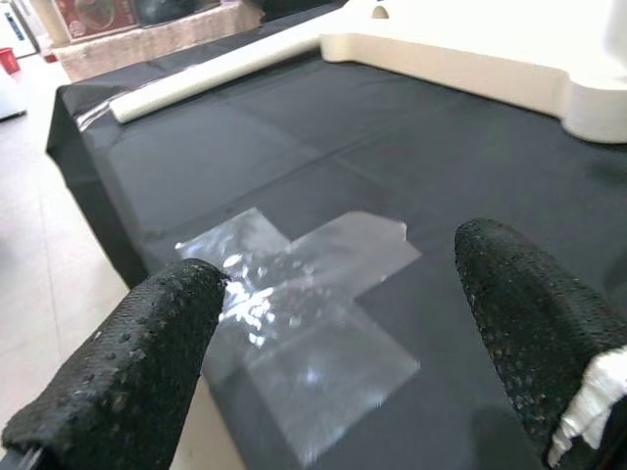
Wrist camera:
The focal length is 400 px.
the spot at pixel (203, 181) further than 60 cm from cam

No

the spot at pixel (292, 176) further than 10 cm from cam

Yes

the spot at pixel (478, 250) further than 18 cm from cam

No

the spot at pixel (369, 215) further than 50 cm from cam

No

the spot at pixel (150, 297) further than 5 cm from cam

Yes

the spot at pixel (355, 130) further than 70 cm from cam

No

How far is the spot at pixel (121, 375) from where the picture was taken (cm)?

Roughly 6.0 cm

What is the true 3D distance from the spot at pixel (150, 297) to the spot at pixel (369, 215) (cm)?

Roughly 17.2 cm

